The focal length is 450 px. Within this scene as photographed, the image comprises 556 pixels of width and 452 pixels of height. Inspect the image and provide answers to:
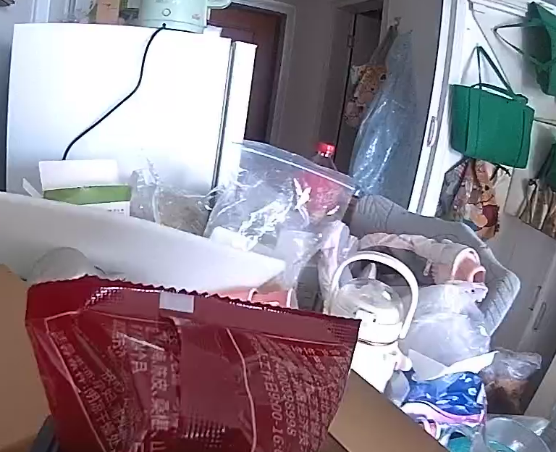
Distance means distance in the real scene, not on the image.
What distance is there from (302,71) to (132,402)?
363.9 cm

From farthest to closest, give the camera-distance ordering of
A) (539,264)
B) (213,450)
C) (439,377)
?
(539,264) → (439,377) → (213,450)

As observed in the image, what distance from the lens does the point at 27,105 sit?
30.78 inches

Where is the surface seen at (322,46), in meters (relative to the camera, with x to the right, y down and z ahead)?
(0.396, -1.353, 3.182)

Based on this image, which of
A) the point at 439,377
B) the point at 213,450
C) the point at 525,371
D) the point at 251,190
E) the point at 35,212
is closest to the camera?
the point at 213,450

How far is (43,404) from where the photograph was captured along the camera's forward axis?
0.838 ft

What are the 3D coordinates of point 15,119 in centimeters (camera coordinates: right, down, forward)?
(-51.6, -24.4, 78.3)

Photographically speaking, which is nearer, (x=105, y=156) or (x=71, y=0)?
(x=105, y=156)

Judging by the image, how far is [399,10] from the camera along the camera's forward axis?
2195 millimetres

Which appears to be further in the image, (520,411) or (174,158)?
(520,411)

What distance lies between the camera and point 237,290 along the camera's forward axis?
1.700ft

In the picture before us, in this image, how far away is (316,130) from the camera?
3.263 metres

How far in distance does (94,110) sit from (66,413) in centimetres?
86.0

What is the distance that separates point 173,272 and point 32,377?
239 mm

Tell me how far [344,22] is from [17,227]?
3.158m

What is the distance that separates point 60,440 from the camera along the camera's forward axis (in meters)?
0.078

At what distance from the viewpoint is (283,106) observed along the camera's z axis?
12.380ft

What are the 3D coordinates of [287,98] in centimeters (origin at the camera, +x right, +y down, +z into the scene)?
(11.6, -108.4, 371.4)

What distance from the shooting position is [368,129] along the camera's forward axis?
2.206 m

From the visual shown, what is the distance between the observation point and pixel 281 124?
380.5 centimetres

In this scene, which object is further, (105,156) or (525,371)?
(525,371)

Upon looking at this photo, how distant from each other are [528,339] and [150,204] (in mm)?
1929
